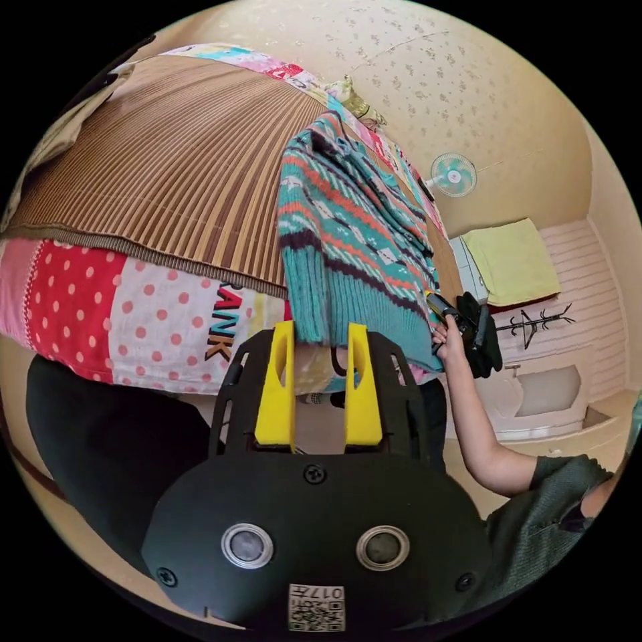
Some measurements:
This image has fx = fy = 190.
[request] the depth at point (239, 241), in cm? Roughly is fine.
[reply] Roughly 19 centimetres.
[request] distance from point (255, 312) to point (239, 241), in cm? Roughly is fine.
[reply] About 9 centimetres, straight-line.
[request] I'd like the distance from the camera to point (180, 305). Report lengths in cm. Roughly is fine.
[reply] I'd estimate 15 centimetres.
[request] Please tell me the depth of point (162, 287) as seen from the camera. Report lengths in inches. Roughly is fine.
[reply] Its depth is about 5 inches.
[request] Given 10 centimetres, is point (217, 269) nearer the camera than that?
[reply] Nope.
